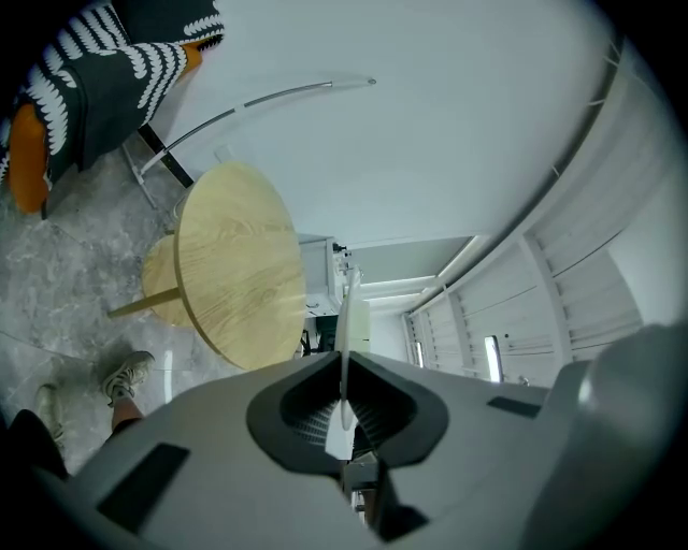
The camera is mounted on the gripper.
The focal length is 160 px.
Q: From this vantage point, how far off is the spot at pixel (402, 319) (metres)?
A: 4.872
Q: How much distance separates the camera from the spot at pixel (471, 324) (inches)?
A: 89.7
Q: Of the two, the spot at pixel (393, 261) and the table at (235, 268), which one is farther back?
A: spot at pixel (393, 261)
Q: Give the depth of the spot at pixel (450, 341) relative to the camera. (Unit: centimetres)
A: 289.5
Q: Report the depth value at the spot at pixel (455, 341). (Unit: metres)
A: 2.729
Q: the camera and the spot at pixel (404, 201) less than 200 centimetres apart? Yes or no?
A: Yes
